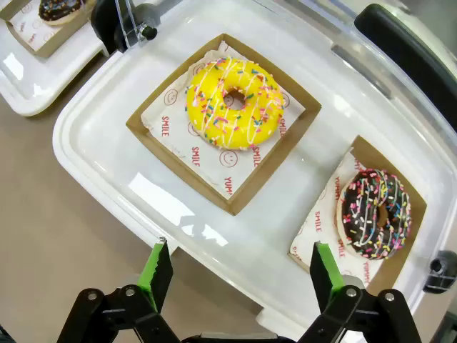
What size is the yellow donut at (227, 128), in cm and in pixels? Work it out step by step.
Physical span ~ 9.0 cm
Opposite edges: (200, 70), (267, 137)
Apparent span = sqrt((267 - 200)**2 + (137 - 70)**2) = 95 px
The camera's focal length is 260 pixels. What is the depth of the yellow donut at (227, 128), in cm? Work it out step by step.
Depth = focal length * physical span / apparent span = 260 * 9.0 / 95 = 24.6 cm
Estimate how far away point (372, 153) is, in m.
0.240
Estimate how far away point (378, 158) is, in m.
0.239
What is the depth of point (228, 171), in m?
0.249
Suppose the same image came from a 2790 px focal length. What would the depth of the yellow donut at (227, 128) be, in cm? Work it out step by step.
Depth = focal length * physical span / apparent span = 2790 * 9.0 / 95 = 264.3 cm
